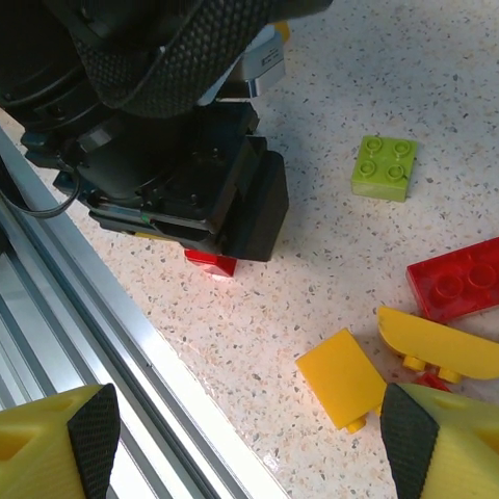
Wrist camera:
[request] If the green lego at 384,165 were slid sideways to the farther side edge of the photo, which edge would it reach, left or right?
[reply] left
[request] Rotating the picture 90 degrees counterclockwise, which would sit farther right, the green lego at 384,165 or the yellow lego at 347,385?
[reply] the yellow lego
